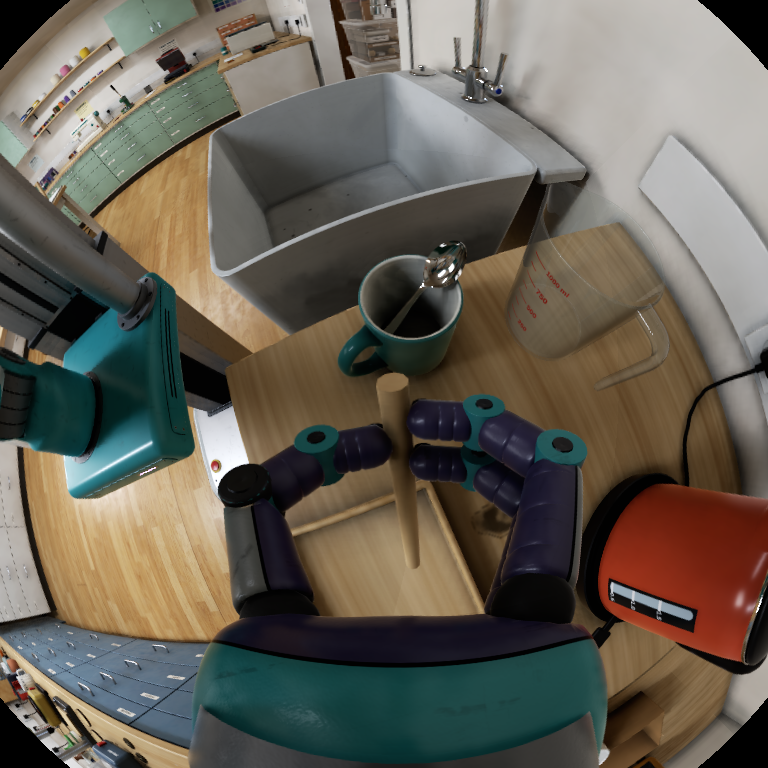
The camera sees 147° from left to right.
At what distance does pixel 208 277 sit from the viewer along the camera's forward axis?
139.0cm

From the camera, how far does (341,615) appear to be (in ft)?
0.781

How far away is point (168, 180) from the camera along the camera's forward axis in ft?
5.995

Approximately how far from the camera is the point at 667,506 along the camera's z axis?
0.162 m

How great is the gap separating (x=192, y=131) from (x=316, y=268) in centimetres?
353.3

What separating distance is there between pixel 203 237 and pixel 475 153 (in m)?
1.759

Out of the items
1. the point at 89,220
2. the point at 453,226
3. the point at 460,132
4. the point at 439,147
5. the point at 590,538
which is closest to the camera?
the point at 590,538

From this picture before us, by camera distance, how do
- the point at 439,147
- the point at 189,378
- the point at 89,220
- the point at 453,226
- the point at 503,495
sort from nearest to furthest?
the point at 503,495
the point at 453,226
the point at 439,147
the point at 189,378
the point at 89,220

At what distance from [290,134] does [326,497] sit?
0.832 m

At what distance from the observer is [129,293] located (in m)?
0.292

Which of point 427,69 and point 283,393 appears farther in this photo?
point 427,69

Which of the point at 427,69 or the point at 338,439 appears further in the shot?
the point at 427,69

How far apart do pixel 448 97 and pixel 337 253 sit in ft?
1.497

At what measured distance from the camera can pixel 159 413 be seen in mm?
291

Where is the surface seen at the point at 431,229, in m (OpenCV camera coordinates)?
(0.068, -0.223, 0.388)

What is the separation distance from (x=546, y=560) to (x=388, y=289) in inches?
9.93

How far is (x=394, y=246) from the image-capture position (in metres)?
0.398

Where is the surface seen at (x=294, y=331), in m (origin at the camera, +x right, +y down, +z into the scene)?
(-0.161, -0.094, 0.516)

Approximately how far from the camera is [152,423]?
28.1cm

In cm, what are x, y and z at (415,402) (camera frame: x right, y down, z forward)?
(1.1, 0.6, 10.0)

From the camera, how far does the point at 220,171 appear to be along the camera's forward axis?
0.445 metres

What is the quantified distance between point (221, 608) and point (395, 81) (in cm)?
200.9
